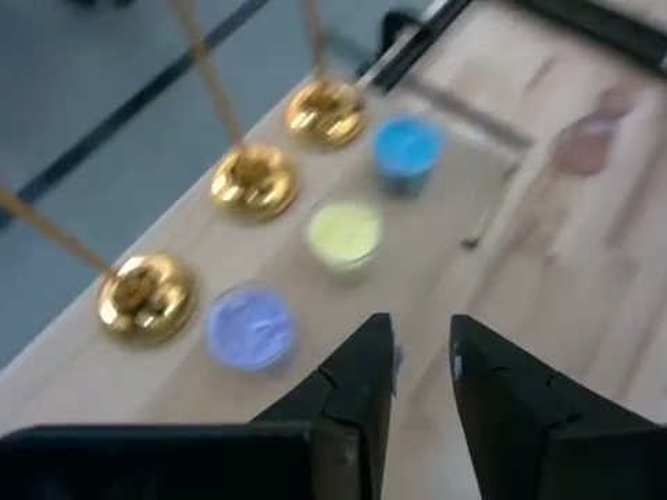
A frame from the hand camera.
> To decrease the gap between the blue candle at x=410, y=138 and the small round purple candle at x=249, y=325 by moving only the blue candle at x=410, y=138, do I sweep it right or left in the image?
left
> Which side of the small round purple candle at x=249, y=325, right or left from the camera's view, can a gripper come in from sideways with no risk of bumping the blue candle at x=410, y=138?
left
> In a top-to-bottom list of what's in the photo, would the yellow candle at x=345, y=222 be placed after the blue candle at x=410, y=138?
yes
